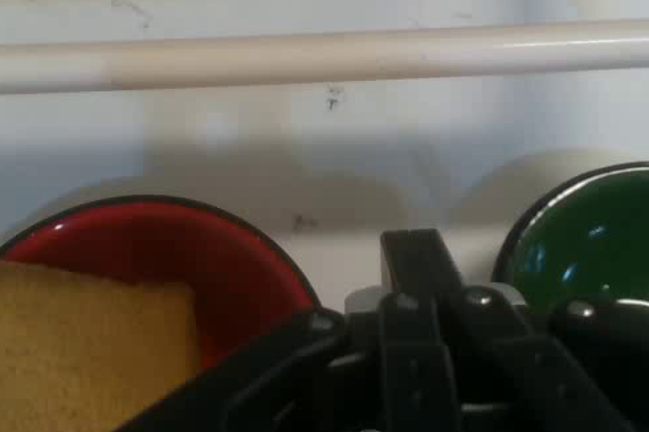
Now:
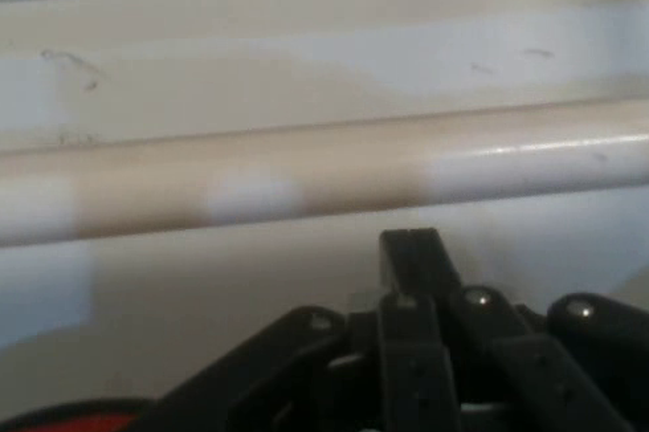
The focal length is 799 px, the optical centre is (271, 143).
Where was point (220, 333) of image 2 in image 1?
[222, 186]
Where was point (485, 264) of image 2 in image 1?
[403, 153]
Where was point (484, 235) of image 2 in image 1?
[405, 134]
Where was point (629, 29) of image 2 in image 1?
[531, 2]
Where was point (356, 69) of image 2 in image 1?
[331, 22]
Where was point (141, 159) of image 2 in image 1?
[171, 42]
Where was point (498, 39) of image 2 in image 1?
[435, 5]
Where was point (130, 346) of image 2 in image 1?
[163, 191]
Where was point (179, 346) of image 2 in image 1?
[195, 192]
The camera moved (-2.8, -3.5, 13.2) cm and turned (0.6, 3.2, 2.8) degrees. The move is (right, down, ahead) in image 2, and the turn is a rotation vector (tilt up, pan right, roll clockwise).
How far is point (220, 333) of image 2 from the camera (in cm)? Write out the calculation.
Same point in image 1: (222, 186)
Lens distortion: small
With the camera's turn undone = (222, 186) rotated by (-0.6, -3.2, -2.8) degrees = (179, 198)
Shift in y = 198 - 333 = -135 px
Pixels from centre = 198 - 143 = 55 px
Depth = (focal length · move down - pixels from centre · move ahead) / shift = (799 · (-3.5) - 55 · 13.2) / (-135) = (-2796.5 - 726) / (-135) = -3522.5 / (-135) = 26.1 cm
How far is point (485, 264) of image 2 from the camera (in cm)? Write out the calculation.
Same point in image 1: (403, 153)
Lens distortion: small
With the camera's turn undone = (403, 153) rotated by (-0.6, -3.2, -2.8) degrees = (358, 156)
Shift in x = 358 - 485 = -127 px
Pixels from centre = 358 - 271 = 87 px
Depth = (focal length · move right - pixels from centre · move ahead) / shift = (799 · (-2.8) - 87 · 13.2) / (-127) = (-2237.2 - 1148.4) / (-127) = -3385.6 / (-127) = 26.7 cm
